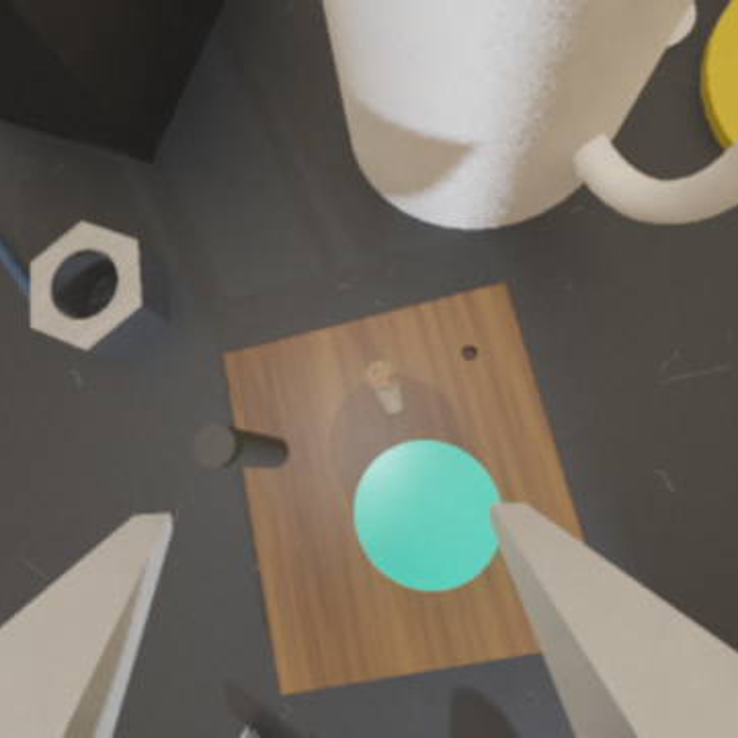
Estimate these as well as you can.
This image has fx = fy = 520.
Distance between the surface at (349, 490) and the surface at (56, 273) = 0.119 m
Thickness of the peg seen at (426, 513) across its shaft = 0.038 m
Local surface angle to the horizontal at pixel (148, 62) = 90 deg
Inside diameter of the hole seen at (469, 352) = 0.005 m
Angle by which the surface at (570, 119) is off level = 90 deg
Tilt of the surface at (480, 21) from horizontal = 90 deg
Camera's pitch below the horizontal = 78 deg
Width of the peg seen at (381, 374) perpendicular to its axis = 0.006 m
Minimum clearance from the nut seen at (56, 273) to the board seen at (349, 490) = 0.027 m
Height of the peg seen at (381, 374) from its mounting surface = 0.053 m
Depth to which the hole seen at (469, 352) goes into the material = 0.006 m
